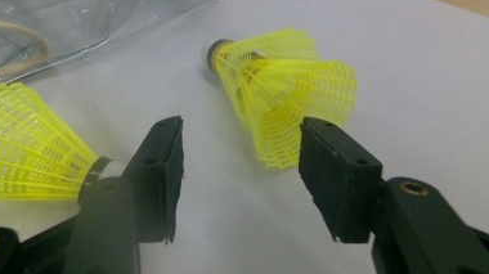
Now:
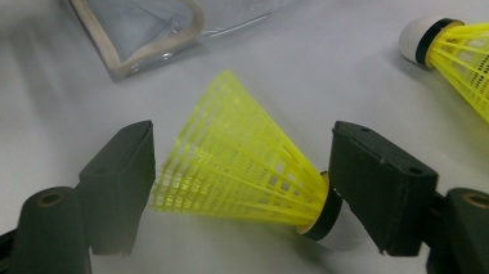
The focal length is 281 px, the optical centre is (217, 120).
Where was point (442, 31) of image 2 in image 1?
[217, 48]
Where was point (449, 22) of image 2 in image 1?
[222, 41]
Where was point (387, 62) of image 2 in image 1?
[197, 73]
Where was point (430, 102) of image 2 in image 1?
[218, 101]
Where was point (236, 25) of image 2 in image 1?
[86, 50]
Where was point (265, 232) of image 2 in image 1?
[66, 212]
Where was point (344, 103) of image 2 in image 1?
[155, 107]
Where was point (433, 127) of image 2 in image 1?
[215, 119]
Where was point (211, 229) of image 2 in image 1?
[21, 216]
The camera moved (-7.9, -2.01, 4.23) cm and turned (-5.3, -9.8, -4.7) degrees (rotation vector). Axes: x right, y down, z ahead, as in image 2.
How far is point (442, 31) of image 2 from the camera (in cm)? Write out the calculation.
Same point in image 1: (217, 48)
Lens distortion: small
Without the rotation = (217, 48) rotated by (5.3, 9.8, 4.7) degrees = (274, 20)
Parallax in x = 274 − 442 = -168 px
Pixels from centre = 274 − 217 = 57 px
Depth = (focal length × move right − pixels from centre × move ahead) ÷ parallax = (281 × (-7.9) − 57 × 4.23) ÷ (-168) = (-2219.9 − 241.11) ÷ (-168) = -2461.01 ÷ (-168) = 14.6 cm
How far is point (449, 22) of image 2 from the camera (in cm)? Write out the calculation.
Same point in image 1: (222, 41)
Lens distortion: small
Without the rotation = (222, 41) rotated by (5.3, 9.8, 4.7) degrees = (280, 13)
Parallax in x = 280 − 449 = -169 px
Pixels from centre = 280 − 217 = 63 px
Depth = (focal length × move right − pixels from centre × move ahead) ÷ parallax = (281 × (-7.9) − 63 × 4.23) ÷ (-169) = (-2219.9 − 266.49) ÷ (-169) = -2486.39 ÷ (-169) = 14.7 cm
